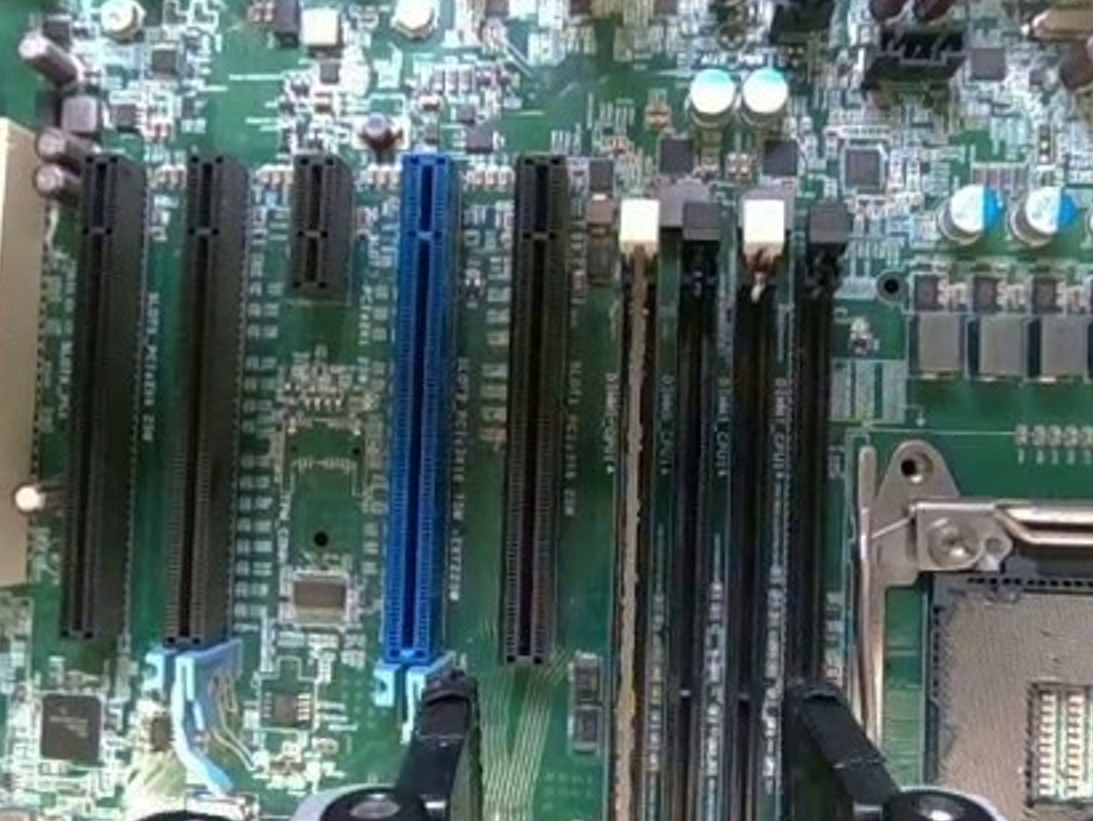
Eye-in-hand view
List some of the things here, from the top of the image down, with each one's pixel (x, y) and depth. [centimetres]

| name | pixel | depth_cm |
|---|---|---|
| silver capacitor | [41, 54] | 19.3 |
| silver capacitor | [713, 94] | 18.5 |
| black RAM slot | [321, 185] | 19.1 |
| black PCIe slot | [113, 206] | 19.1 |
| blue PCIe slot | [427, 246] | 18.8 |
| black PCIe slot | [539, 318] | 18.7 |
| black PCIe slot | [203, 406] | 19.3 |

